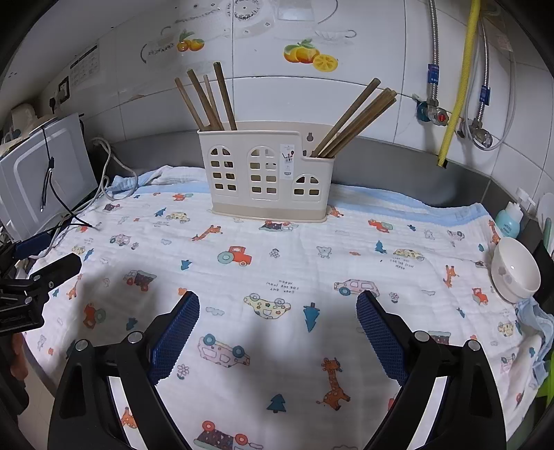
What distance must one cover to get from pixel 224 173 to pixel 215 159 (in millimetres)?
26

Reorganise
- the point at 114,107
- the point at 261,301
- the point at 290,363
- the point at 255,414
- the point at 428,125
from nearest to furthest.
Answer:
the point at 255,414 < the point at 290,363 < the point at 261,301 < the point at 428,125 < the point at 114,107

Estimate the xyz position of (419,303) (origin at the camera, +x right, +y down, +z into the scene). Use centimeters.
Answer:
(17.9, 8.4, 21.2)

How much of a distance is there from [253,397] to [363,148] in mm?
421

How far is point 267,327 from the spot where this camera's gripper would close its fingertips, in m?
0.091

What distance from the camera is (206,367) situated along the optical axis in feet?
0.542

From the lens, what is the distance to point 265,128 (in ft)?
0.983

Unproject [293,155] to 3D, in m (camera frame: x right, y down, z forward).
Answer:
(0.022, -0.104, 0.263)

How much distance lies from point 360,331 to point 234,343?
0.420 ft

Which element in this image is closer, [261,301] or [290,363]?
[290,363]

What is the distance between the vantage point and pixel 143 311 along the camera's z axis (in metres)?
0.204

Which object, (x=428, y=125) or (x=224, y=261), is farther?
(x=428, y=125)

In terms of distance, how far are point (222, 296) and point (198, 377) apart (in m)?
0.096

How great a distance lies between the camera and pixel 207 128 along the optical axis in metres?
0.272

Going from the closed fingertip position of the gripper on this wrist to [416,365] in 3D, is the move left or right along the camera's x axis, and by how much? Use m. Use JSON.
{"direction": "right", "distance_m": 0.044}

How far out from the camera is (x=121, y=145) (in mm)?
416

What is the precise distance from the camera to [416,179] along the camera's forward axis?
1.229 ft

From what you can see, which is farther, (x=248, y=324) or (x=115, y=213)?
(x=115, y=213)

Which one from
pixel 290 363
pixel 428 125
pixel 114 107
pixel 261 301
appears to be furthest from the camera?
pixel 114 107

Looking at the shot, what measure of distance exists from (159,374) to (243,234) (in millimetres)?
255

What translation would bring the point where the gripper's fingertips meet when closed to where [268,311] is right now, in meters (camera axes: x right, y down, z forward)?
(-0.009, 0.043, 0.086)

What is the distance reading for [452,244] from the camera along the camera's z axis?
0.290m

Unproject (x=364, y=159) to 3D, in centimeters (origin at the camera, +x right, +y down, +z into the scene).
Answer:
(17.2, -14.9, 37.6)

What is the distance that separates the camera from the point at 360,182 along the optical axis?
1.338ft

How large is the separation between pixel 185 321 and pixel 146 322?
0.160 m

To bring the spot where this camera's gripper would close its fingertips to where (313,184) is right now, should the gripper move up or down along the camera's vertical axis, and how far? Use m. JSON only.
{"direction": "up", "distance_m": 0.108}

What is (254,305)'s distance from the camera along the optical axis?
221mm
